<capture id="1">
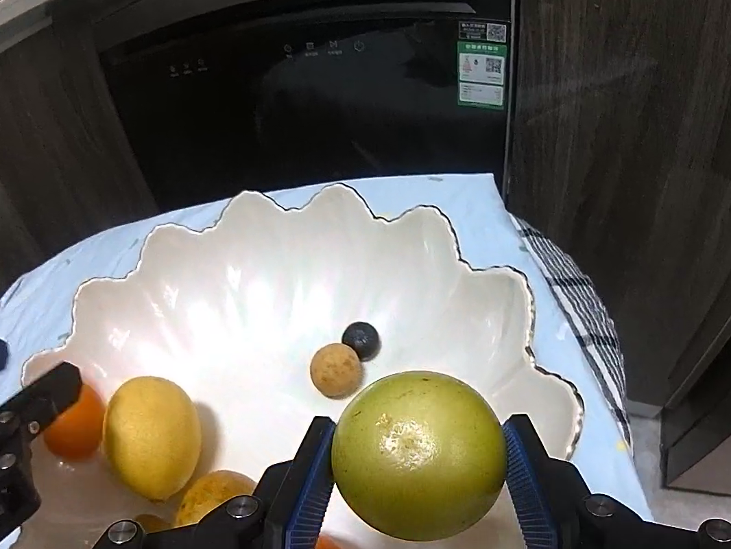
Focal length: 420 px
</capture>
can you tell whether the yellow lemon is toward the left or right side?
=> left
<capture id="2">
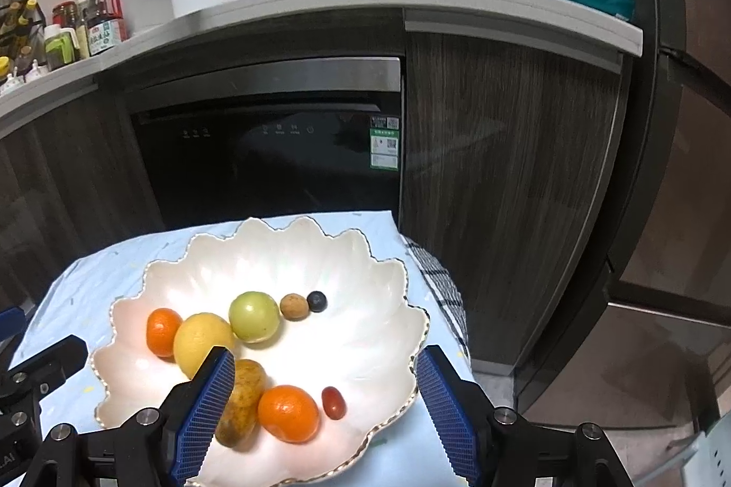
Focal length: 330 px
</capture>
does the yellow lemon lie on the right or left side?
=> left
